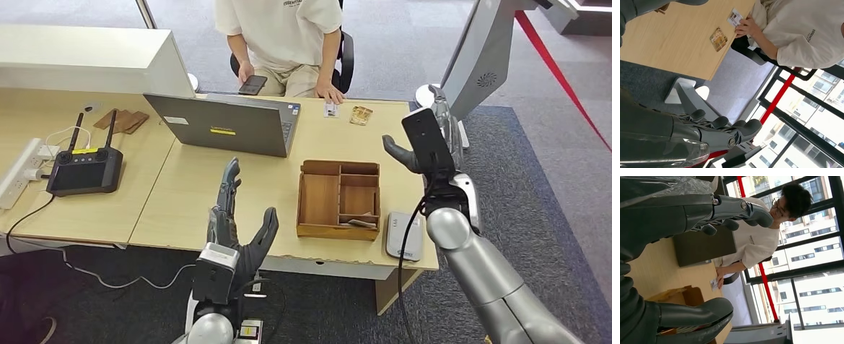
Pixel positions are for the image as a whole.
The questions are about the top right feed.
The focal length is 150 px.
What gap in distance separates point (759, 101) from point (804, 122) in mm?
1071

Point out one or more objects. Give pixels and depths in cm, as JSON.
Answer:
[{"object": "brownish card", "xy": [718, 39], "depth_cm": 60.0}]

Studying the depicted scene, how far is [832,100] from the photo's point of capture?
322.0 cm

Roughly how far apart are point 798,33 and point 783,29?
3.70 inches

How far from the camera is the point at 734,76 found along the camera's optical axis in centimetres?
253.0

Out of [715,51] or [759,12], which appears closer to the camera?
[715,51]

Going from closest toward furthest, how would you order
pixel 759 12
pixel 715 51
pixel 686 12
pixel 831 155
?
pixel 686 12
pixel 715 51
pixel 759 12
pixel 831 155

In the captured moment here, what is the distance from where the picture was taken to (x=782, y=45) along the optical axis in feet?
3.321

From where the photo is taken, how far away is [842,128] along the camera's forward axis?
3.023 metres

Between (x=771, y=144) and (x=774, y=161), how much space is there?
0.374 m

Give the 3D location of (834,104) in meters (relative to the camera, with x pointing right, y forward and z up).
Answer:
(2.062, 3.185, -0.409)

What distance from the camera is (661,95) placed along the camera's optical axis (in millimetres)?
1509

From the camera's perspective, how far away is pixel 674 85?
60.50 inches

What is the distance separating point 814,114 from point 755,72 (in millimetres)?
1550

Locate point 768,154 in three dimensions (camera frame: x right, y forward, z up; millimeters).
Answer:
(858, 3633, -1677)

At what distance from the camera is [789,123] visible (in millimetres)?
3419

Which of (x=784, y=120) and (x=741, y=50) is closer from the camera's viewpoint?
(x=741, y=50)

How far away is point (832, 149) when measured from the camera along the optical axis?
2989 millimetres
